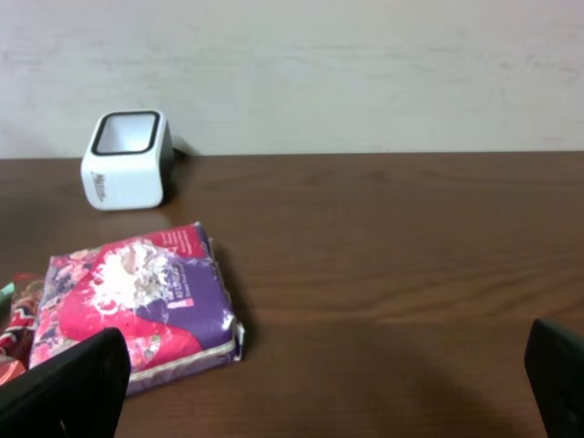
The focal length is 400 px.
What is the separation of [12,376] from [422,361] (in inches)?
10.15

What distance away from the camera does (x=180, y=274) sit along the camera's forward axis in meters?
0.289

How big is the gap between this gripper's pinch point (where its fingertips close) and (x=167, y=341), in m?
0.180

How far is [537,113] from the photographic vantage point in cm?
56.2

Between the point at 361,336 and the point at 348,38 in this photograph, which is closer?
the point at 361,336

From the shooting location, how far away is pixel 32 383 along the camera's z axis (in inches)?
2.83

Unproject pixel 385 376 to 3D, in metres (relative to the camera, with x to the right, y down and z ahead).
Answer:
(0.065, 0.110, 0.270)

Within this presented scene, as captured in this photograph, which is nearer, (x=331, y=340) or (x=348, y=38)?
(x=331, y=340)

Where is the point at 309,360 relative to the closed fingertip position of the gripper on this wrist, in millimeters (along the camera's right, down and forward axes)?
(7, 69, 193)

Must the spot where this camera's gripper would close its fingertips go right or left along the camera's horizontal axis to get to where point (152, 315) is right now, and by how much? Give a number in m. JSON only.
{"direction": "left", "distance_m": 0.094}

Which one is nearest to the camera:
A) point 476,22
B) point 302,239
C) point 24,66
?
point 302,239

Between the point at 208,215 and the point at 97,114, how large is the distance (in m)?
0.275

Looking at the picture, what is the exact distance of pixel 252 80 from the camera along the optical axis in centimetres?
56.3

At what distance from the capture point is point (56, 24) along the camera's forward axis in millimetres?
541

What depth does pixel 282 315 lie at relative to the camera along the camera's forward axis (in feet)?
1.074

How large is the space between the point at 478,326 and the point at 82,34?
0.594 meters

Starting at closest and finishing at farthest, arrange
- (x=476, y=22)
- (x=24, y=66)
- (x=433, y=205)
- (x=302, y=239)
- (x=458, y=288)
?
(x=458, y=288) < (x=302, y=239) < (x=433, y=205) < (x=476, y=22) < (x=24, y=66)

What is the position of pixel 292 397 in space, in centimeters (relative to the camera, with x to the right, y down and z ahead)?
(0.1, 11.9, 26.4)

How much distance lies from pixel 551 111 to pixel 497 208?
0.767ft

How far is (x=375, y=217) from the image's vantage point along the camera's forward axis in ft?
1.472

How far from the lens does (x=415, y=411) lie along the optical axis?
247mm

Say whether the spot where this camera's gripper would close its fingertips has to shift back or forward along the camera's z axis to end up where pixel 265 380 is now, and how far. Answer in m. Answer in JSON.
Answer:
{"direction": "forward", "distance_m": 0.182}

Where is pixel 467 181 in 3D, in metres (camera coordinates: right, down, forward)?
(0.236, -0.050, 0.512)

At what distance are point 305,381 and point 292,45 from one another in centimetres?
43.7

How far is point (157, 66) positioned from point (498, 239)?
0.492 meters

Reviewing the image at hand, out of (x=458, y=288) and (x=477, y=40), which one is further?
(x=477, y=40)

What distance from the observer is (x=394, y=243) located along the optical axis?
0.402m
